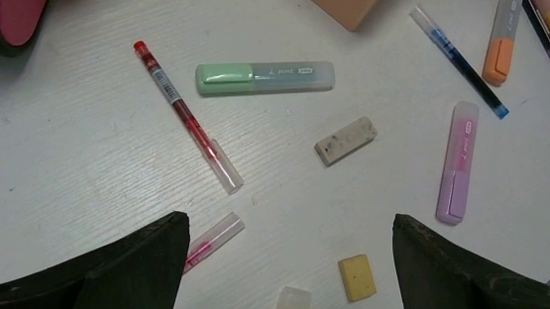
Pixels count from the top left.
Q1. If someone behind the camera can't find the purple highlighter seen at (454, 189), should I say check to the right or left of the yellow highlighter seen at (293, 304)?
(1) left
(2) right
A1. 2

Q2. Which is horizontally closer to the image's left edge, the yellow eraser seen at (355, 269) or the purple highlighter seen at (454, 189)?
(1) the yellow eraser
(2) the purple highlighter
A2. 1

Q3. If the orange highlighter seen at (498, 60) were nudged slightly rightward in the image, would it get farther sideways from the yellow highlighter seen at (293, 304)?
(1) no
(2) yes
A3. 2

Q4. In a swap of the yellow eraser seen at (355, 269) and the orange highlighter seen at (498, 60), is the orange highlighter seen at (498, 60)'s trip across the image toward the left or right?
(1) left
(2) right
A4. 1

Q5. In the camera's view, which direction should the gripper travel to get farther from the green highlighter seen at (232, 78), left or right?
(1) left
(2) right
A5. 2

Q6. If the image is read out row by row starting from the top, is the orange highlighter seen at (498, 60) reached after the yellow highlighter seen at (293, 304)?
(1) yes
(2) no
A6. 2

